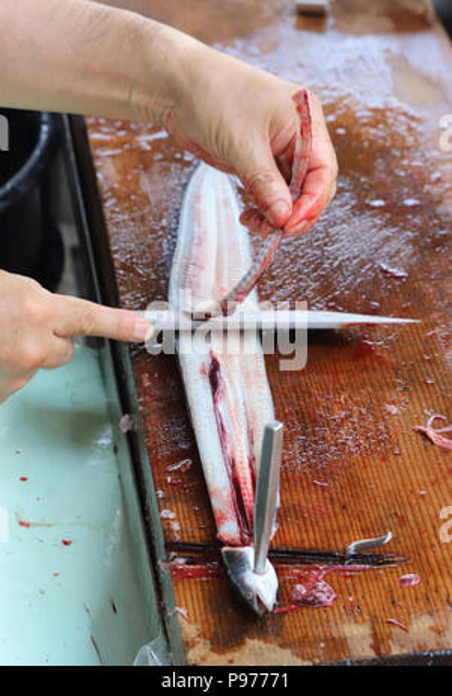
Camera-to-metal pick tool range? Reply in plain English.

The distance between the camera and the metal pick tool comes out to 85.7 cm.

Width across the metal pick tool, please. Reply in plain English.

The metal pick tool measures 1.6 cm across.

